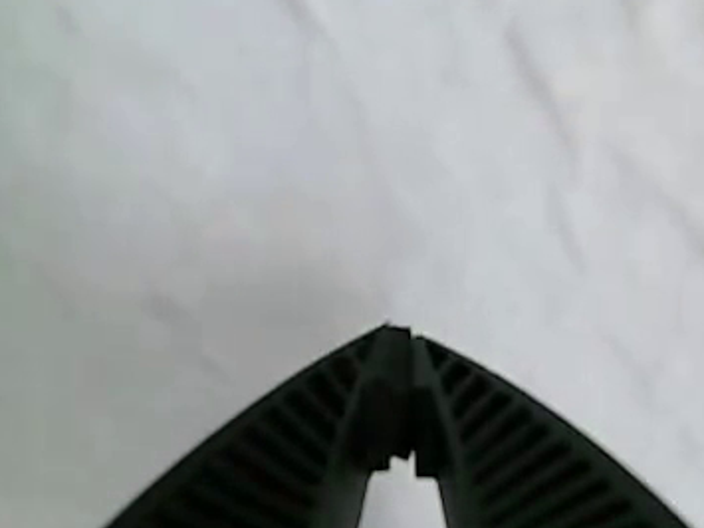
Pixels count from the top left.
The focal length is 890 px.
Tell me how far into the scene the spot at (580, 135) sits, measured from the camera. 6in
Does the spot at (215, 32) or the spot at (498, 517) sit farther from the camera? the spot at (215, 32)
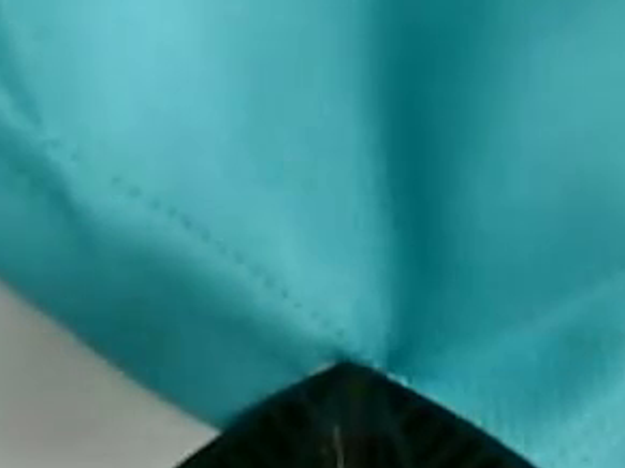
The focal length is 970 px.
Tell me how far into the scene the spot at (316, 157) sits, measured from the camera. 5in
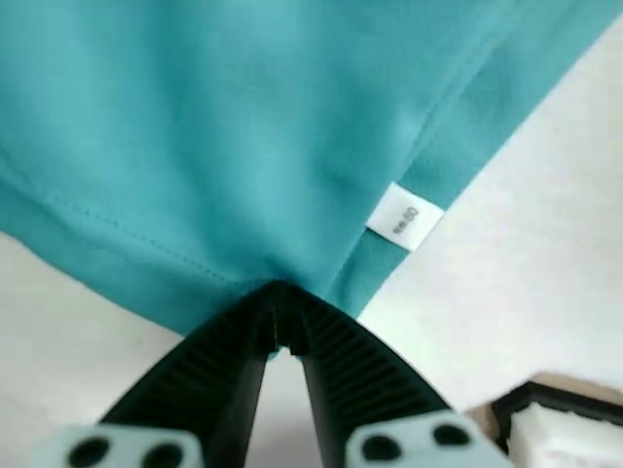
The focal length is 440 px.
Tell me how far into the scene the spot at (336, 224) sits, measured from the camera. 5in
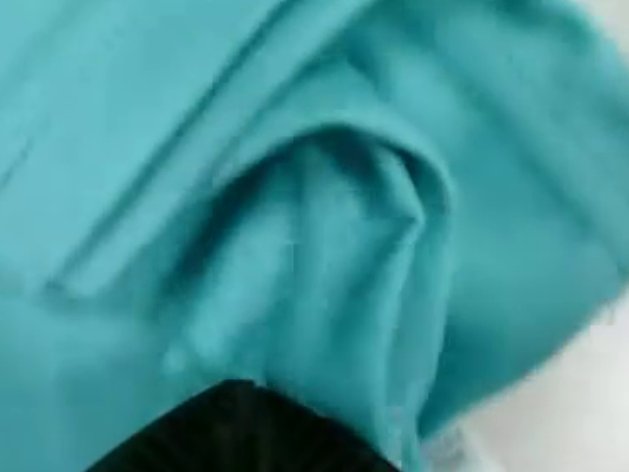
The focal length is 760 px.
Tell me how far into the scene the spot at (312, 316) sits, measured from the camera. 5in
